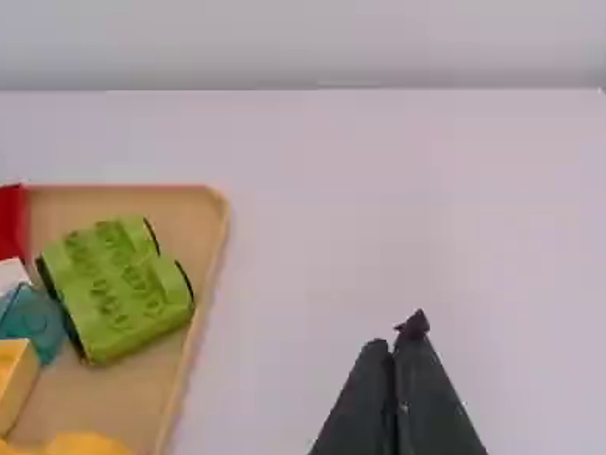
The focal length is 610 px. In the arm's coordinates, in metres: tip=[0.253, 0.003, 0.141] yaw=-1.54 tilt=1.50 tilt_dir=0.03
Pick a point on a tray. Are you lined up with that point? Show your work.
Tray: pixel (212, 236)
Where the gripper would land if it went straight down: below the image
Gap right in the image ≈ -0.117 m
Gap up in the image ≈ 0.247 m
Image right, in the arm's axes = (cos(yaw), sin(yaw)) = (cos(-1.54), sin(-1.54)) = (0.031, -1.000)
Image up, in the arm's axes = (-sin(yaw), cos(yaw)) = (1.000, 0.031)
Move = gap right * image right + gap up * image up = -0.117 * (0.031, -1.000) + 0.247 * (1.000, 0.031) = (0.243, 0.125) m
Goal = tip + move = (0.253, 0.003) + (0.243, 0.125) = (0.496, 0.128) m
Length of the move = sqrt(0.243^2 + 0.125^2) = 0.273 m
Lined up (within 0.02 m)? 0.273 >= 0.02, so no
